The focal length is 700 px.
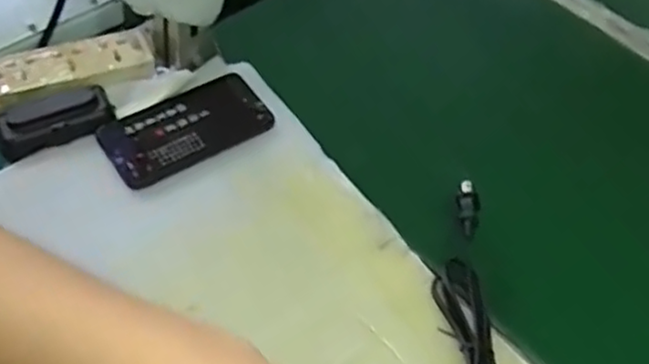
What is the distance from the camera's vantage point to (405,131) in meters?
0.680

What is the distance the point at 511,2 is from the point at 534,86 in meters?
0.084

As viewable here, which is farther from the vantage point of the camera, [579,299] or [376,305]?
[579,299]

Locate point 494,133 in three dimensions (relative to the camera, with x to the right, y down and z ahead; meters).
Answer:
(0.160, -0.047, 0.712)

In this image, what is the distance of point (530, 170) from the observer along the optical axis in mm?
735

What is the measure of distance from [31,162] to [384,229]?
1.041ft

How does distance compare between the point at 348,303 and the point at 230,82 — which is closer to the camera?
the point at 348,303

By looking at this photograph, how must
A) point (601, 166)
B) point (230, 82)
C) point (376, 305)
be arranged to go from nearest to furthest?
point (376, 305), point (230, 82), point (601, 166)

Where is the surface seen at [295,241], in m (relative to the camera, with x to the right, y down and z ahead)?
(-0.027, 0.051, 0.599)

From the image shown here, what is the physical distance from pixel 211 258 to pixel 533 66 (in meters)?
0.357

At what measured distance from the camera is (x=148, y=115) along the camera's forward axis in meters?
0.638

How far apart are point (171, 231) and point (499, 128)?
335 mm

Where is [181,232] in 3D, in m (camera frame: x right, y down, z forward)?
(-0.124, 0.044, 0.592)

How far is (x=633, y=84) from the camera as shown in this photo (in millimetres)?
724

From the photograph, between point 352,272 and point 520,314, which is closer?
point 352,272

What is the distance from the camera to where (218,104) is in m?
0.654

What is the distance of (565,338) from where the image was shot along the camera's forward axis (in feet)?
2.543

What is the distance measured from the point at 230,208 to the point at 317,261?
0.293ft

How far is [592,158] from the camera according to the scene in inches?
29.15

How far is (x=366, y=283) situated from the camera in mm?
585

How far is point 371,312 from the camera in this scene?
22.51 inches

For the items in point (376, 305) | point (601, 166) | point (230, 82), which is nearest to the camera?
point (376, 305)

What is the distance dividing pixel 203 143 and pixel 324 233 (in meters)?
0.139
